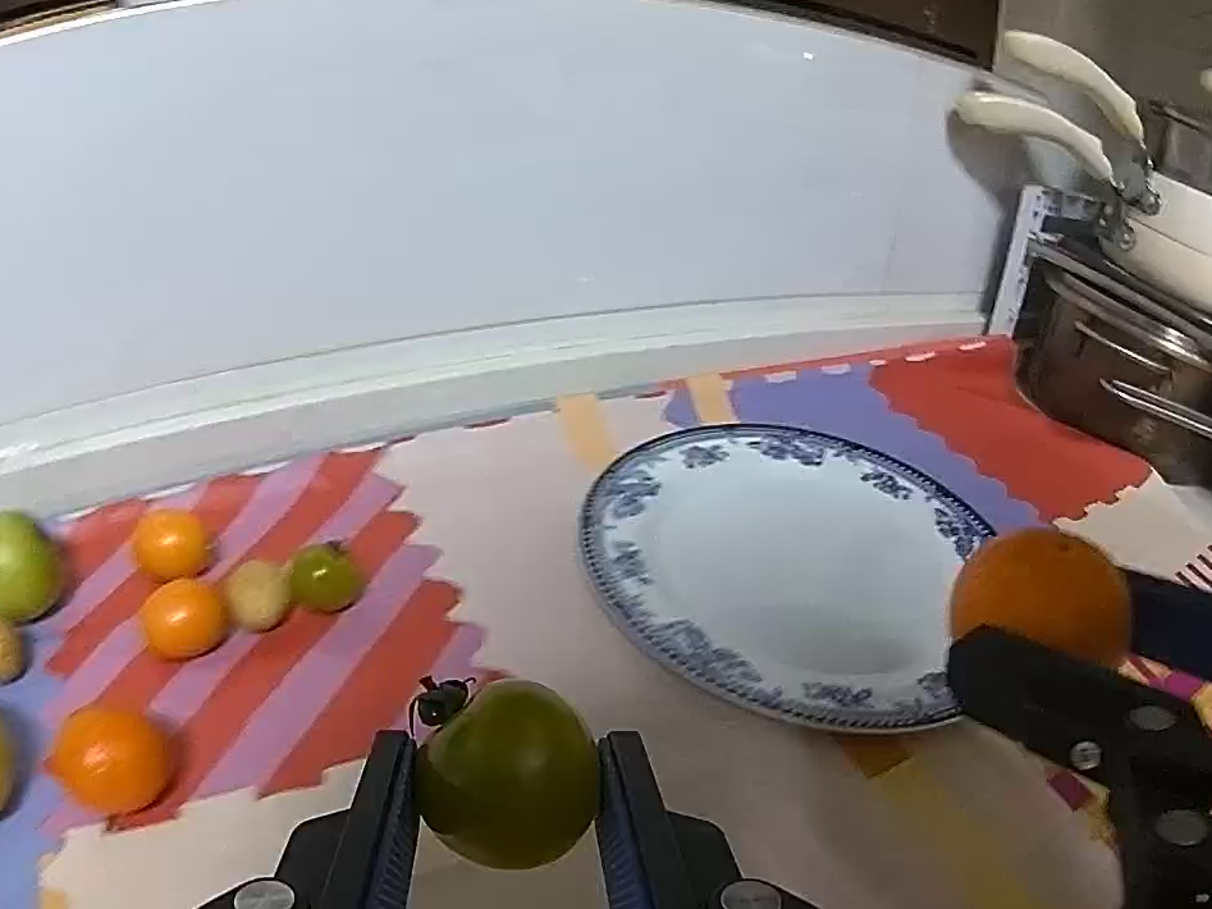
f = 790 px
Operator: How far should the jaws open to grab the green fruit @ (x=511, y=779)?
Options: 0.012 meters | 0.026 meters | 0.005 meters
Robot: 0.026 meters
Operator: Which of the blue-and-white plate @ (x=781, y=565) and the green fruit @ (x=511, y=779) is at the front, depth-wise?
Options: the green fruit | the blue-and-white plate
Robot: the green fruit
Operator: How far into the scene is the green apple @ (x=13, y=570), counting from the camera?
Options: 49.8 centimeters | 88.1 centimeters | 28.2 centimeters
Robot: 28.2 centimeters
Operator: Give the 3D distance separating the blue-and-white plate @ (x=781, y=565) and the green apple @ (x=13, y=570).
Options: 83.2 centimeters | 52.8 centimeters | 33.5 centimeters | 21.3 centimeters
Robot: 33.5 centimeters
